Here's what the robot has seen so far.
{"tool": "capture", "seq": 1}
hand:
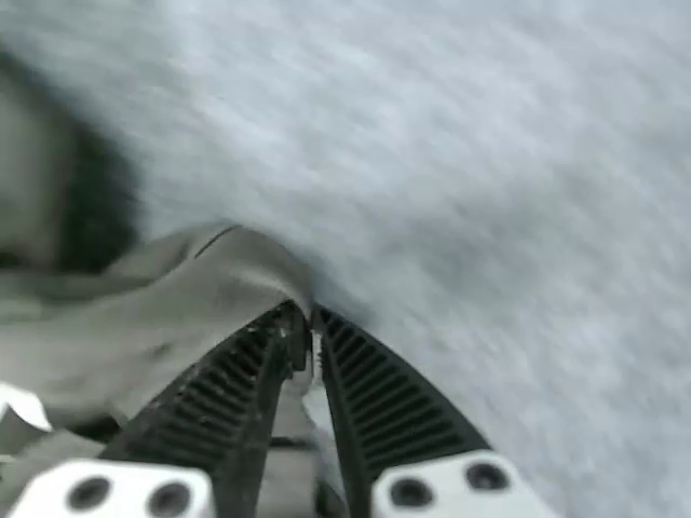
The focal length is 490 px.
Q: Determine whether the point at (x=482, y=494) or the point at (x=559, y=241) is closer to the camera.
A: point at (x=482, y=494)
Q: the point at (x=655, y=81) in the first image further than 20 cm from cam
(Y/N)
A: N.
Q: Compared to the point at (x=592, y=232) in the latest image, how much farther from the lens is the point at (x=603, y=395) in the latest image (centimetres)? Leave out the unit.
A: 3.0
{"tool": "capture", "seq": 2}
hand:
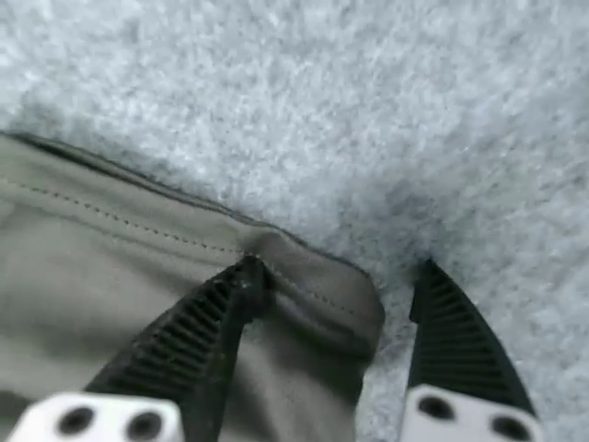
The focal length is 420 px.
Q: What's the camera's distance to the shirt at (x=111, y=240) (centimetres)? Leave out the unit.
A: 11.5
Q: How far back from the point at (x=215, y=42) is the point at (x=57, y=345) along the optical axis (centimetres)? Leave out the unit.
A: 4.5
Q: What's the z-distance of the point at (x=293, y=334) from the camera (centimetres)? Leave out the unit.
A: 12.5
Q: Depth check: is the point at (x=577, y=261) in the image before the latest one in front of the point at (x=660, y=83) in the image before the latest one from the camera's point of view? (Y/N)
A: N.
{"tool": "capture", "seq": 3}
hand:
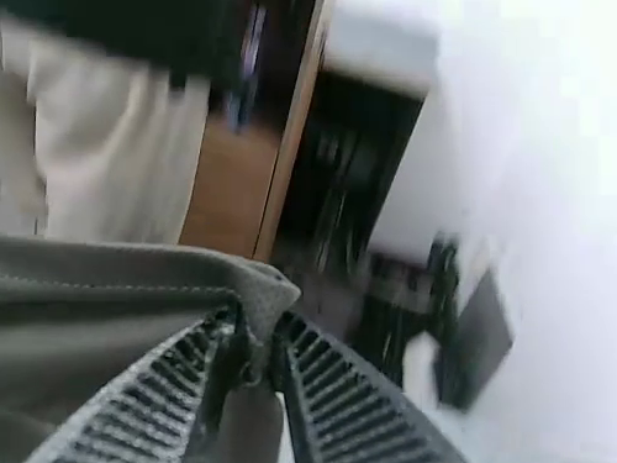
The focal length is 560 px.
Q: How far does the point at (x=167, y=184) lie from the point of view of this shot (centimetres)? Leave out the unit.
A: 70.4
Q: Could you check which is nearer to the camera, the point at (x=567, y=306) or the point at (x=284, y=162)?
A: point at (x=567, y=306)
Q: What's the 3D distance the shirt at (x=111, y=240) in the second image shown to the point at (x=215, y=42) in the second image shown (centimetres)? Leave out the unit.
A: 6.0
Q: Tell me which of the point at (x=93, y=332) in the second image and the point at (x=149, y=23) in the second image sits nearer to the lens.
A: point at (x=149, y=23) in the second image
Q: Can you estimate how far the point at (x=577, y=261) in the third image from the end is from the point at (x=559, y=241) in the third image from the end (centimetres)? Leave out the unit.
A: 1.0
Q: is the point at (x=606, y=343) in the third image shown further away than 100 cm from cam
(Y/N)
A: N.
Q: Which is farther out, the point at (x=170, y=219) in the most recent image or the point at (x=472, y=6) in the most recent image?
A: point at (x=472, y=6) in the most recent image
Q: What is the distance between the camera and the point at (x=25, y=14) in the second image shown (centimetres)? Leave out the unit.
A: 8.7
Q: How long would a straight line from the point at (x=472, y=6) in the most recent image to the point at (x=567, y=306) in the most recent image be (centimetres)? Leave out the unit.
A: 76.4
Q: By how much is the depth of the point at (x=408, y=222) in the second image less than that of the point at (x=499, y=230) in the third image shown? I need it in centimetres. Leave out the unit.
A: 97.3
